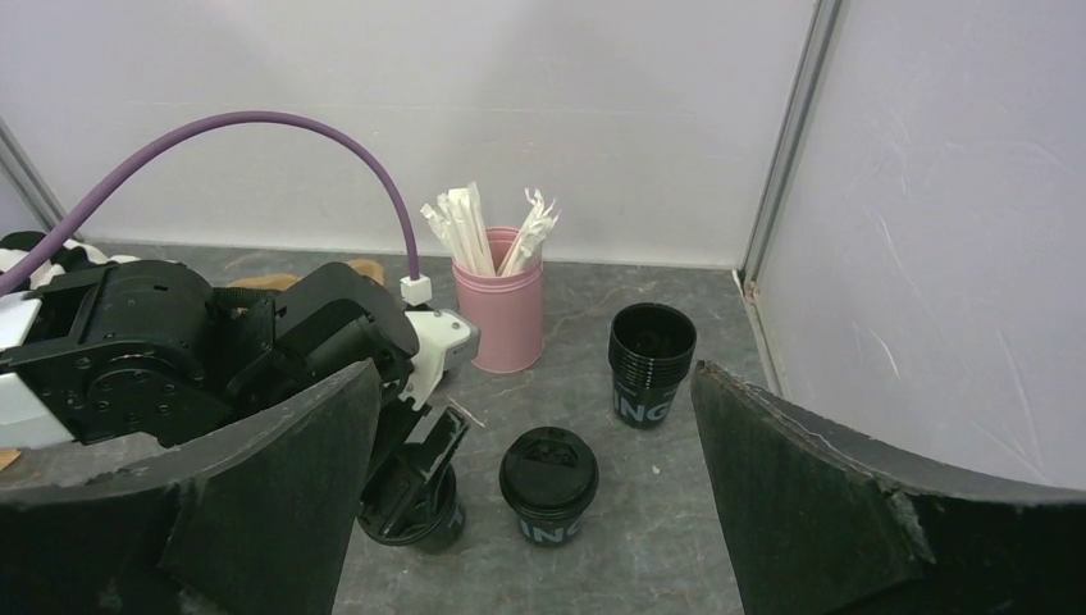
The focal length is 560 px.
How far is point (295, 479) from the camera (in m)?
0.098
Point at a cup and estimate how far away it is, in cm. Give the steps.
Location: (653, 333)
Endpoints: (641, 428), (657, 304)
Size in the image = sqrt((657 - 641)**2 + (428 - 304)**2) = 125 px
Physical size ~ 14.3 cm
Distance from the camera = focal length * physical size / size in the image = 560 * 14.3 / 125 = 64.1 cm
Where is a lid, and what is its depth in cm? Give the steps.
Location: (548, 464)
Endpoints: (501, 468), (597, 468)
Size in the image = 597 - 501 = 96 px
Physical size ~ 8.5 cm
Distance from the camera = focal length * physical size / size in the image = 560 * 8.5 / 96 = 49.6 cm
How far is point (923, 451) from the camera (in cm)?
44.0
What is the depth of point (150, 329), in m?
0.236
